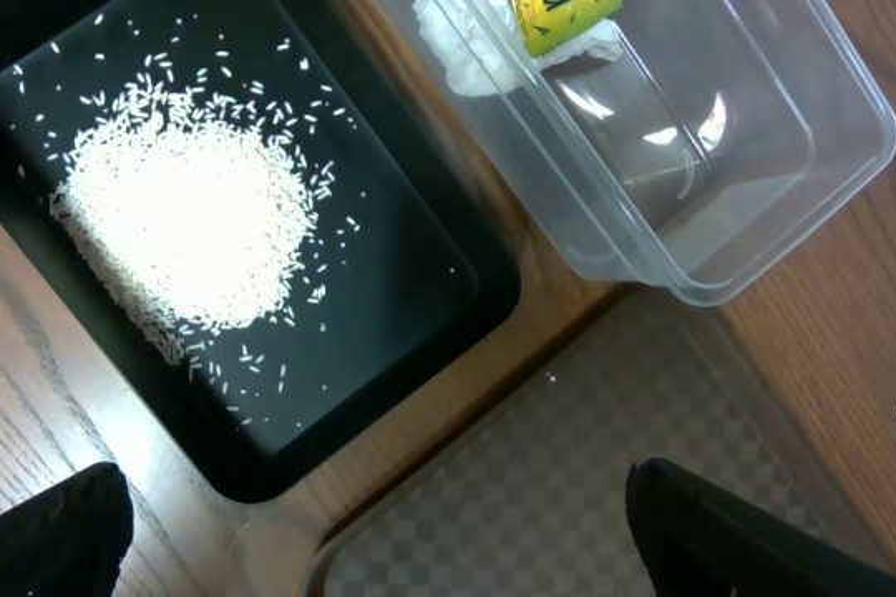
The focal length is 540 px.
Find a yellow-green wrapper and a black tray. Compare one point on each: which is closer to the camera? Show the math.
Yellow-green wrapper: at (558, 25), depth ~ 27.3 cm
Black tray: at (422, 276), depth ~ 30.8 cm
Comparison: 27.3 < 30.8
Closer: yellow-green wrapper
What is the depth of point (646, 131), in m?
0.323
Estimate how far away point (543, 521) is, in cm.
31.7
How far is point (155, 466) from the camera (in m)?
0.290
